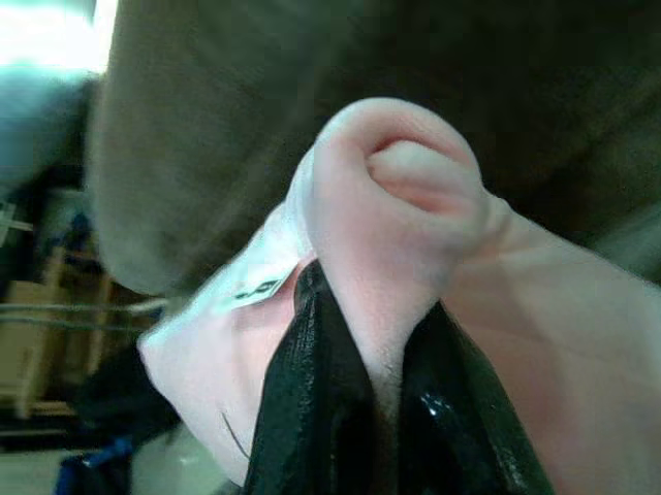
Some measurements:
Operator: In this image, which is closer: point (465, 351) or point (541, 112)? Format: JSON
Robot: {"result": "point (465, 351)"}
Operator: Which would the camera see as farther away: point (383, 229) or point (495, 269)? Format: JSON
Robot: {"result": "point (495, 269)"}
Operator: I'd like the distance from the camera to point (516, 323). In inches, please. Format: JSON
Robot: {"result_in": 4.0}
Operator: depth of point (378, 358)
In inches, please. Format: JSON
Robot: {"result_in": 2.5}
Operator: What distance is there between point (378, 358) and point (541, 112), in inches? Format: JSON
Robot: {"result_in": 6.0}
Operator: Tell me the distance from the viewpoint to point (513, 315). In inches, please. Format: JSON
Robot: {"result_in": 4.1}
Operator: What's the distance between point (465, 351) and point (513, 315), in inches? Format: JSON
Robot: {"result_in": 1.9}
